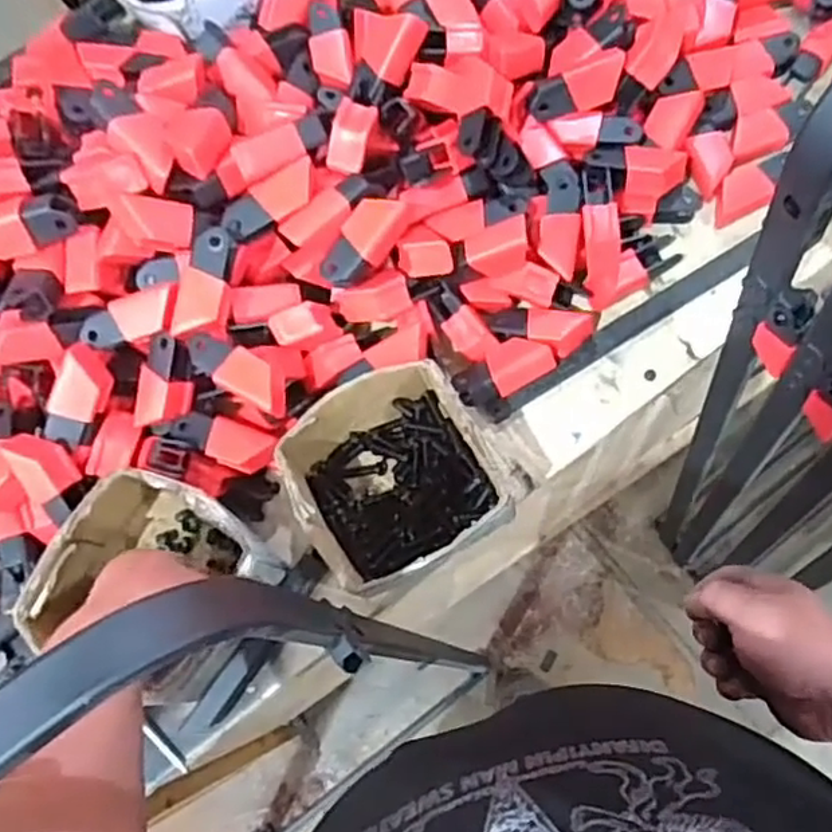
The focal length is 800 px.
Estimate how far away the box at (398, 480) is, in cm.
63.3
